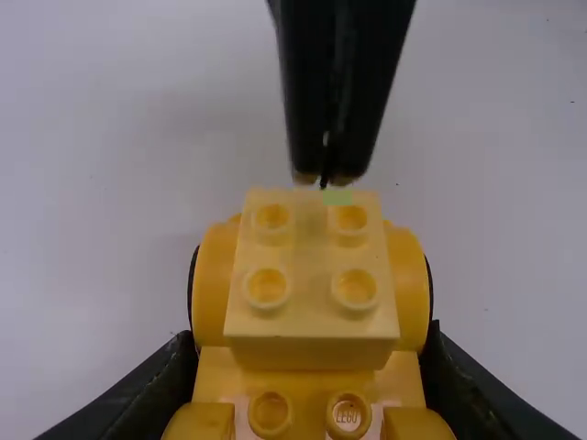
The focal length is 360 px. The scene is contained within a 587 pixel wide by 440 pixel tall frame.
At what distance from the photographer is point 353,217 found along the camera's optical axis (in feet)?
0.264

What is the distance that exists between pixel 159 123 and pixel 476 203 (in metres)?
0.142

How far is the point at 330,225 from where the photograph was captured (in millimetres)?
77

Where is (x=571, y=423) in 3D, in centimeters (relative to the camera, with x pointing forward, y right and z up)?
(9.5, 7.2, -5.4)

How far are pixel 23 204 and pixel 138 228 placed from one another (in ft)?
0.157

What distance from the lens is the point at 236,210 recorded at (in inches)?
5.34

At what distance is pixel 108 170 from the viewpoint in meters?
0.147

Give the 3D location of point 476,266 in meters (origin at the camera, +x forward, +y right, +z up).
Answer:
(0.124, 0.061, -0.015)

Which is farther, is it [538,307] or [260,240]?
[538,307]

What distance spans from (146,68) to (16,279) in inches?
5.04

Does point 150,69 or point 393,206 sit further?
point 150,69

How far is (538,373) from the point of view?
103mm

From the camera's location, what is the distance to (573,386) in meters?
0.101

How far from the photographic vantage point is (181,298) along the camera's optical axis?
11.4 cm

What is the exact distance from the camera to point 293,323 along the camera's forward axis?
0.212 ft

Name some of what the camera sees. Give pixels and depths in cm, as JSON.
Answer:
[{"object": "pale yellow block", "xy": [312, 313], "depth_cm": 6.6}]

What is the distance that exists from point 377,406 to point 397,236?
0.038m

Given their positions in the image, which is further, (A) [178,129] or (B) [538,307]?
(A) [178,129]
